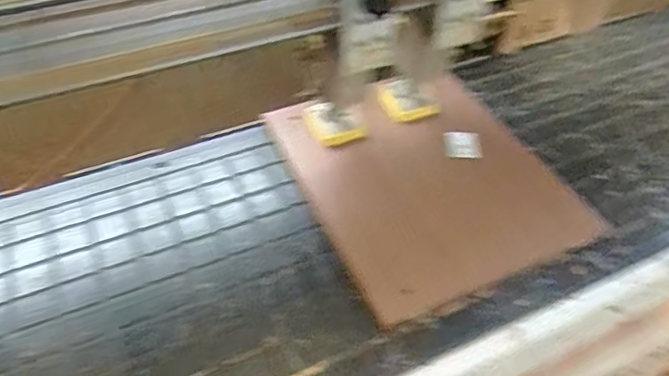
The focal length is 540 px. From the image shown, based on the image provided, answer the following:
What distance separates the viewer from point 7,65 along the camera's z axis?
606 mm

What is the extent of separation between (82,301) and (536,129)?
0.81 metres

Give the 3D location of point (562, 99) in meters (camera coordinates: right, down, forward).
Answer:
(0.451, -0.174, 1.069)

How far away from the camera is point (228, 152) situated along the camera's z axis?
0.96m

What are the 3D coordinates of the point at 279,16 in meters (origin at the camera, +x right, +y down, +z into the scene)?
(-0.071, -0.223, 0.702)

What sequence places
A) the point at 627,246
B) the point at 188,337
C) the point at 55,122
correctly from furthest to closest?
the point at 55,122 > the point at 627,246 > the point at 188,337

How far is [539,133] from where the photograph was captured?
99.8 centimetres

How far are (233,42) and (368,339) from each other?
424 mm

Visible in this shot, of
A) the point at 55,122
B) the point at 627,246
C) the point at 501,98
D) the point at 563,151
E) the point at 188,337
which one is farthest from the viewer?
the point at 55,122

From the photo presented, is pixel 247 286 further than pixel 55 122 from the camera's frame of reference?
No

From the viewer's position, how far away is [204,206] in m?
0.86

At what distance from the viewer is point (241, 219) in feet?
2.78

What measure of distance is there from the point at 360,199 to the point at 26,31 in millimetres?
499

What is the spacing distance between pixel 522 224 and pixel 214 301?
468 millimetres

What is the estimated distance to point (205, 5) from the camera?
2.148ft

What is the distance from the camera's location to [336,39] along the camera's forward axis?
2.440 feet

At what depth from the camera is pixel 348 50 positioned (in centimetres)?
72.9

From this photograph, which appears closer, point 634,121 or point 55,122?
point 634,121

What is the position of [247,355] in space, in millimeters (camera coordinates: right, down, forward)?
(-109, 210, 677)

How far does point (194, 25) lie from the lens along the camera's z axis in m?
0.67

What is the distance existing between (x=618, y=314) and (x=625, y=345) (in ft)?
1.04

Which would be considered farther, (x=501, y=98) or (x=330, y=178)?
(x=501, y=98)

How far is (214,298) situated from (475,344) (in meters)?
0.35
